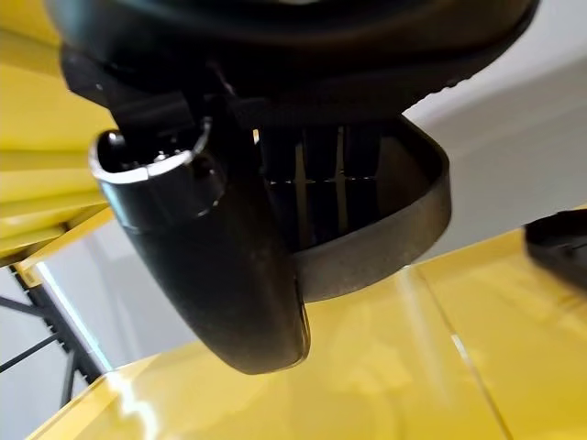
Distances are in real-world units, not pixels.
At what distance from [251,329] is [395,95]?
0.073 metres

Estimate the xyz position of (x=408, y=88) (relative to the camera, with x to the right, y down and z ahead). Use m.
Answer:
(0.025, -0.031, 0.061)

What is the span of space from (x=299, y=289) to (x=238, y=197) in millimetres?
41

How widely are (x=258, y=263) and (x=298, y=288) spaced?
0.90 inches

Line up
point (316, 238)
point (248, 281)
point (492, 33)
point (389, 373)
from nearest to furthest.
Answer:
point (492, 33) → point (248, 281) → point (316, 238) → point (389, 373)

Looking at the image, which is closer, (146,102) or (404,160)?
(146,102)

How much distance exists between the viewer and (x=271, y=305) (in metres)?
0.082

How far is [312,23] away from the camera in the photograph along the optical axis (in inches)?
1.80

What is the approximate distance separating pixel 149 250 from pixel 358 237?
6.0 centimetres

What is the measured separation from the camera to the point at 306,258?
0.088 m

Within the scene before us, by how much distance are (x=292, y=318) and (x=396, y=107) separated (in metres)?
0.067

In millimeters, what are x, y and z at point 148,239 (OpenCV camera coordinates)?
(-33, 2, 64)

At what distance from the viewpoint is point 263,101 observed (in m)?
0.062

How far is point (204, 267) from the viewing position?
7.0 cm

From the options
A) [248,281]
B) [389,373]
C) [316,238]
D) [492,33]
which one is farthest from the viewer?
[389,373]

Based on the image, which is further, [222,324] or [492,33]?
[222,324]

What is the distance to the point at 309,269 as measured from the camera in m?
0.090

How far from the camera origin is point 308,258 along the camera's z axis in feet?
0.289

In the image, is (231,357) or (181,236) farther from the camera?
(231,357)

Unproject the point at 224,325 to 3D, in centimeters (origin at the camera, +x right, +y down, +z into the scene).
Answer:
(-2.0, 2.8, 8.1)

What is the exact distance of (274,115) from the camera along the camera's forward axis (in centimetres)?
6.6

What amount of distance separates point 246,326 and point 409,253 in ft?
0.194

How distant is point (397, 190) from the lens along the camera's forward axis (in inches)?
4.80
